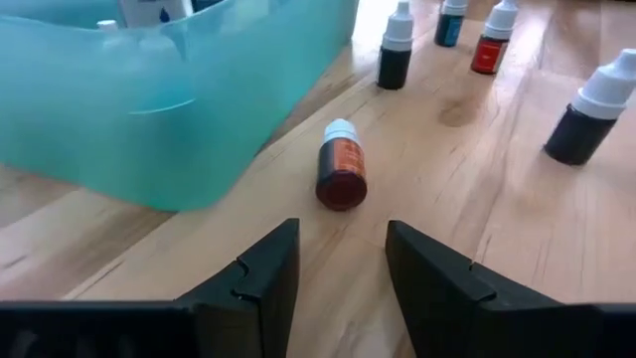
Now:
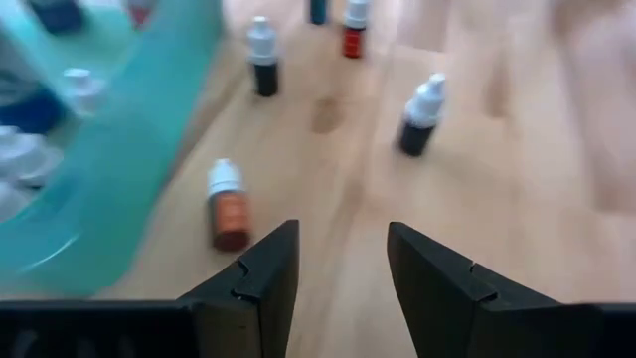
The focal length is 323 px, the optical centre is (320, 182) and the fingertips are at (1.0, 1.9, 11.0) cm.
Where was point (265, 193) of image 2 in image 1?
[382, 165]
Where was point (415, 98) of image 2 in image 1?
[593, 79]
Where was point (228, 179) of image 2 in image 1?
[346, 129]
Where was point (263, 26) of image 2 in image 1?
[405, 9]
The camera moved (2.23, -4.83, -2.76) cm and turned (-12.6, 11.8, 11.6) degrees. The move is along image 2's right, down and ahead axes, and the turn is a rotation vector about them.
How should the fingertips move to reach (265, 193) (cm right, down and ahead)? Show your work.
In image 1: (382, 165)
Lens distortion: small
Corrected for the turn = (382, 165) rotated by (12.6, -11.8, -11.6) degrees = (304, 87)
Disparity in y = 87 - 193 = -106 px
Pixels from centre = 87 - 182 = -95 px
Depth = (focal length * move down - pixels from centre * move ahead) / disparity = (323 * (-4.83) - (-95) * (-2.76)) / (-106) = (-1560.09 - 262.2) / (-106) = -1822.29 / (-106) = 17.2 cm
Right of the camera = (x - centre x) * depth / focal length = (265 - 320) * 17.2 / 323 = -2.9 cm
Down from the camera = (y - centre y) * depth / focal length = (193 - 182) * 17.2 / 323 = 0.6 cm
Offset = (right, down, depth) - fingertips = (-2.9, 0.6, 17.2) - (1.0, 1.9, 11.0) = (-3.9, -1.3, 6.2) cm
If I closed now, would that point be between the fingertips? no
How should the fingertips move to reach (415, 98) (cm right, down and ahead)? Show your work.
In image 1: (593, 79)
Lens distortion: small
Corrected for the turn = (593, 79) rotated by (12.6, -11.8, -11.6) degrees = (486, -33)
Disparity in y = -33 - 98 = -131 px
Pixels from centre = -33 - 182 = -215 px
Depth = (focal length * move down - pixels from centre * move ahead) / disparity = (323 * (-4.83) - (-215) * (-2.76)) / (-131) = (-1560.09 - 593.4) / (-131) = -2153.49 / (-131) = 16.4 cm
Right of the camera = (x - centre x) * depth / focal length = (415 - 320) * 16.4 / 323 = 4.8 cm
Down from the camera = (y - centre y) * depth / focal length = (98 - 182) * 16.4 / 323 = -4.3 cm
Offset = (right, down, depth) - fingertips = (4.8, -4.3, 16.4) - (1.0, 1.9, 11.0) = (3.8, -6.2, 5.4) cm
If I closed now, would that point be between the fingertips? no
